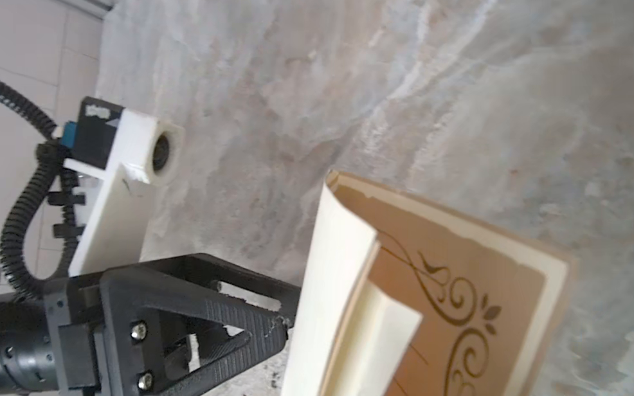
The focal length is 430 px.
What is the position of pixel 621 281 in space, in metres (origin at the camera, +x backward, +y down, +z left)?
(-0.164, 0.030, -0.110)

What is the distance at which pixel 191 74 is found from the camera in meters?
0.45

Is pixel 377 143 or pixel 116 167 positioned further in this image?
pixel 377 143

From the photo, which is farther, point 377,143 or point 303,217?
point 303,217

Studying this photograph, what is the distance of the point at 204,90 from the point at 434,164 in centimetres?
26.8

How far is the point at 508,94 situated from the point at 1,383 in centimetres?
29.3

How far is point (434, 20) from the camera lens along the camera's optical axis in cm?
24.5

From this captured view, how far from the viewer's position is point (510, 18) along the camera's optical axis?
0.708 ft

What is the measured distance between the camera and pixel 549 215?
0.608 ft

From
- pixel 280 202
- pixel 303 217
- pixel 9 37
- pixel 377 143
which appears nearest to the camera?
pixel 377 143

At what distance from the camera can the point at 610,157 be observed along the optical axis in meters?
0.18

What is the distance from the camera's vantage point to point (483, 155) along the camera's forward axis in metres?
0.21

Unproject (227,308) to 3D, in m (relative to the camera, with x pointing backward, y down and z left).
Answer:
(-0.181, 0.046, 0.039)

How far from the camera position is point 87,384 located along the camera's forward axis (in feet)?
0.58

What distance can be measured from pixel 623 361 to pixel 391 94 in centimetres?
16.1

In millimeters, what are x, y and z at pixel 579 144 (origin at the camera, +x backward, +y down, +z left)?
(-184, -18, -103)

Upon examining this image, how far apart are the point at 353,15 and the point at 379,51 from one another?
37 mm

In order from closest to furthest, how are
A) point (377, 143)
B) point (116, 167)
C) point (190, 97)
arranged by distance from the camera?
point (116, 167) → point (377, 143) → point (190, 97)

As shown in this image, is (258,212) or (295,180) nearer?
(295,180)

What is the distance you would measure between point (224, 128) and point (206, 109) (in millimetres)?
41

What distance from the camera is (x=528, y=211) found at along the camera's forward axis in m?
0.19

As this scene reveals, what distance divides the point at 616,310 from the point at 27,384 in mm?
273

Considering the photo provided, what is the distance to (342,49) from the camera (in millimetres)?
293
